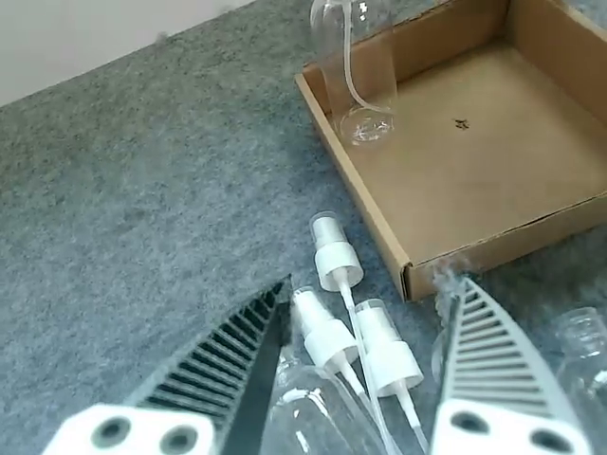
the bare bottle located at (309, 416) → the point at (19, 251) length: 0.240 m
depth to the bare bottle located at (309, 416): 0.201 m
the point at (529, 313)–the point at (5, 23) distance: 0.446 m
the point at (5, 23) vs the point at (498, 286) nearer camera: the point at (498, 286)
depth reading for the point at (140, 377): 0.233 m
